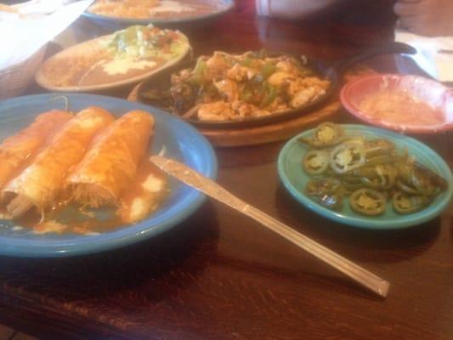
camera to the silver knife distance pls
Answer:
0.584 m
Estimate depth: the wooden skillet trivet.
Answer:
0.739 m
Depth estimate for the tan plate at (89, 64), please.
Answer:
0.938 m
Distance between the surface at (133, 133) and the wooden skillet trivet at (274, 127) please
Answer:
0.157 m
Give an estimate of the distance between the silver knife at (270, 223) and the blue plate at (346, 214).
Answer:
0.076 m
